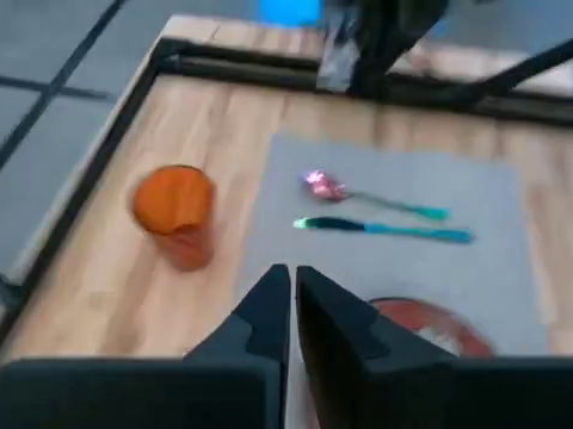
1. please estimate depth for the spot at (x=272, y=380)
about 3.5 centimetres
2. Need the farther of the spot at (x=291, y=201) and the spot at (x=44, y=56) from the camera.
the spot at (x=44, y=56)
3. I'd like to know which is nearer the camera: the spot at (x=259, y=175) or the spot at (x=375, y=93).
the spot at (x=259, y=175)
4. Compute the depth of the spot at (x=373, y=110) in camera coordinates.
about 66.1 centimetres
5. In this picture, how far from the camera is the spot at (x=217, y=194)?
about 54.4 centimetres
